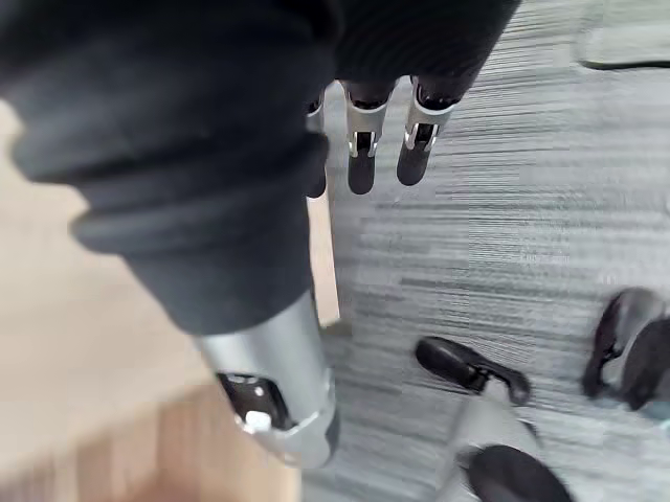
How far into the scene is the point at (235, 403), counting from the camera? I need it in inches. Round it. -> about 3 inches
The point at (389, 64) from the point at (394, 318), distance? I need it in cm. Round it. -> about 58 centimetres
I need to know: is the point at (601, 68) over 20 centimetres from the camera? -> yes
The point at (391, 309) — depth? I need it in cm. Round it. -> about 62 centimetres
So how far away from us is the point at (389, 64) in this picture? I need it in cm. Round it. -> about 7 centimetres
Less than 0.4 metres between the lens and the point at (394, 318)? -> no
